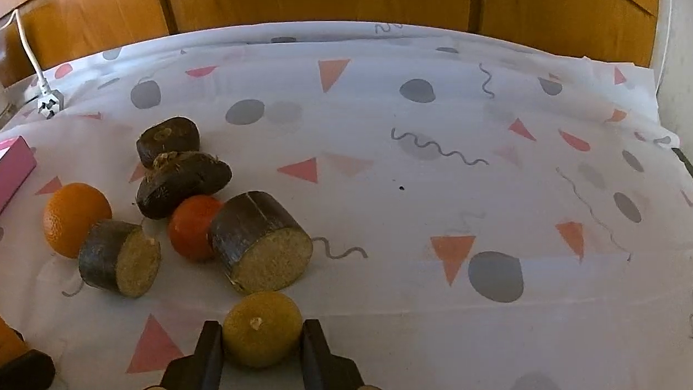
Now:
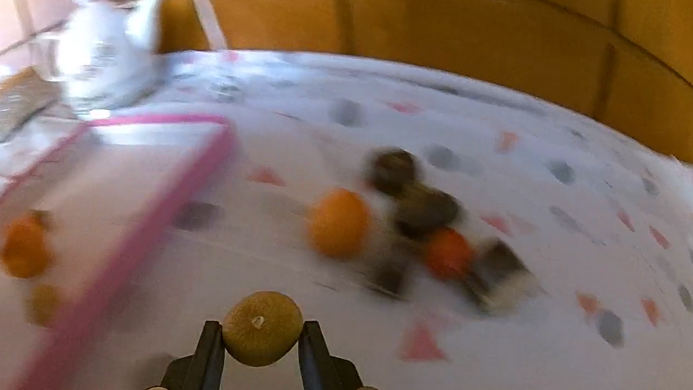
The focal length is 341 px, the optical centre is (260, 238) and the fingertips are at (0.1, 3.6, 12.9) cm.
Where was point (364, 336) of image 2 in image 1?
[90, 349]
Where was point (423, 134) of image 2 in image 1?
[228, 93]
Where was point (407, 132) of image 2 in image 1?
[209, 95]
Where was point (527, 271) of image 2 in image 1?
[295, 228]
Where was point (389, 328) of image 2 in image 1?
[120, 336]
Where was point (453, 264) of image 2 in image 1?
[197, 241]
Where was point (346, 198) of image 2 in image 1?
[71, 193]
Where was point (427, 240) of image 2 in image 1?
[173, 217]
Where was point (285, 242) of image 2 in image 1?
[47, 253]
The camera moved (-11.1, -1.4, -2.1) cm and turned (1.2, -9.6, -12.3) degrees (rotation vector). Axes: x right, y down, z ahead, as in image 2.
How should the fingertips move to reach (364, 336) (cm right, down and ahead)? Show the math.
Same point in image 1: (90, 349)
Lens distortion: too large to triangulate
Estimated depth ≈ 16.0 cm
Right of the camera ≈ 5.2 cm
Down from the camera ≈ 4.9 cm
Offset = (right, down, depth) − fingertips = (5.2, 4.9, 16.0) − (0.1, 3.6, 12.9) = (5.1, 1.3, 3.1) cm
If I closed now, would that point be between the fingertips? no
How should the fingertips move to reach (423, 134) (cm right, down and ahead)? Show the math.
Same point in image 1: (228, 93)
Lens distortion: too large to triangulate
Estimated depth ≈ 28.1 cm
Right of the camera ≈ 15.2 cm
Down from the camera ≈ -9.7 cm
Offset = (right, down, depth) − fingertips = (15.2, -9.7, 28.1) − (0.1, 3.6, 12.9) = (15.1, -13.3, 15.2) cm
If I closed now, would that point be between the fingertips? no
